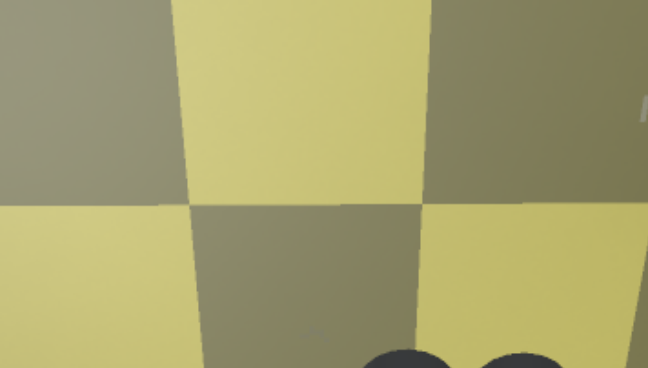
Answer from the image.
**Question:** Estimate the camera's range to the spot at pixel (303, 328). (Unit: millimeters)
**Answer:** 120

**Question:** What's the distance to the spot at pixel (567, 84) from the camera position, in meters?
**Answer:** 0.106

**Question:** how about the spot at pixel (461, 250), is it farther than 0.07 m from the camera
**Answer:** Yes.

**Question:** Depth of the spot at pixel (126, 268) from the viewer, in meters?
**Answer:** 0.116

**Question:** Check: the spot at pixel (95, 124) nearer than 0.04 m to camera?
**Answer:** No.

